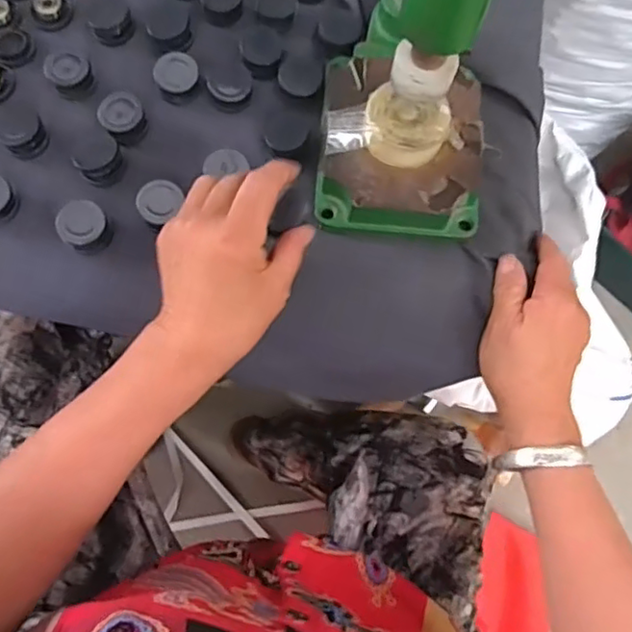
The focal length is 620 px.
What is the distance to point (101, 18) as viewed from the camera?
19.46 inches

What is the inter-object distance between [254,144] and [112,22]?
0.161m

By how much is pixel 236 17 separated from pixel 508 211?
27.0cm

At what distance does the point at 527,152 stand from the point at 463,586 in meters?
0.329

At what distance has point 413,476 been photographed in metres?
0.461

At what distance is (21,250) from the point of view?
444 millimetres

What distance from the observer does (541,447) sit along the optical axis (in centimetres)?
39.3

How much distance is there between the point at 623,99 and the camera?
0.855 meters

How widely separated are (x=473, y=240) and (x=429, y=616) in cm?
26.9

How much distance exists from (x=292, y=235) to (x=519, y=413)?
18.4 cm

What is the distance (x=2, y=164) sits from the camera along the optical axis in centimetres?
44.2

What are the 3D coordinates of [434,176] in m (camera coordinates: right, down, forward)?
(0.081, -0.096, 0.436)

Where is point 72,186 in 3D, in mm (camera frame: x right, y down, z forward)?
(-177, -94, 445)

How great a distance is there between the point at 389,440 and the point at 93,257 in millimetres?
267

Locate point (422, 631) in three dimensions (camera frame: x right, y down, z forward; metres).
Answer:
(0.074, 0.221, 0.436)

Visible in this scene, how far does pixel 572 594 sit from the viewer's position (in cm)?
36.7

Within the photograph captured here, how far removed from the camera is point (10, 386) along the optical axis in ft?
1.474

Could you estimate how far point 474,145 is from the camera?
44.8 centimetres
